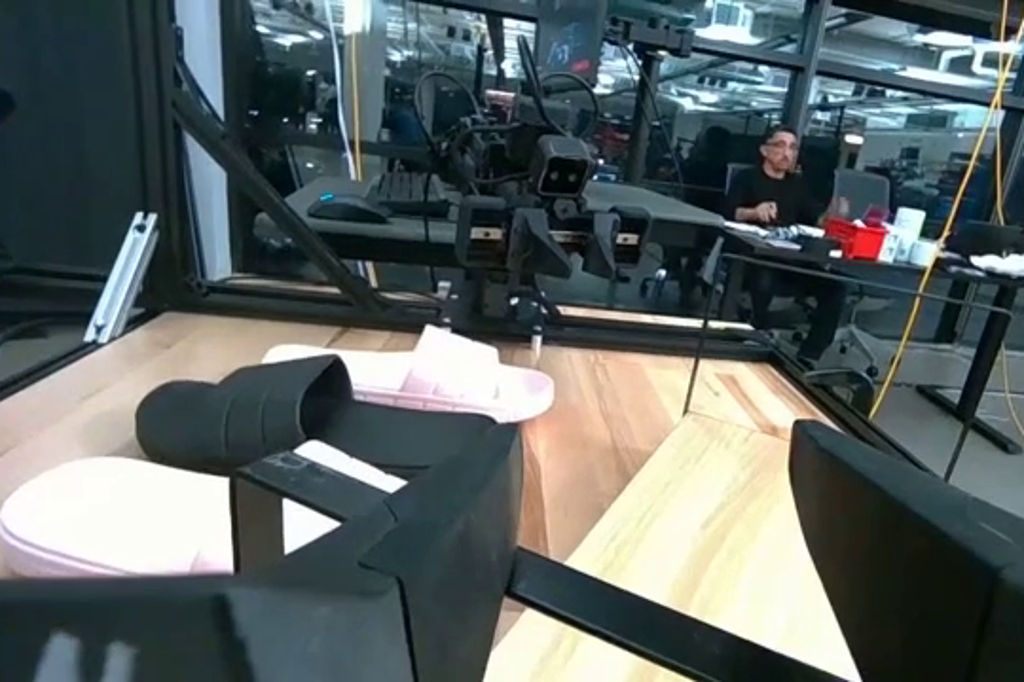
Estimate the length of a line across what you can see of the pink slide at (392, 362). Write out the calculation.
Actual size ~ 29.0 cm
Edge pixels: (275, 346), (553, 386)
Size in the image = sqrt((553 - 275)**2 + (386 - 346)**2) = 281 px
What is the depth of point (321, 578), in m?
0.06
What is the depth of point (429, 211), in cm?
112.8
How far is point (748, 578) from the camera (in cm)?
32.1
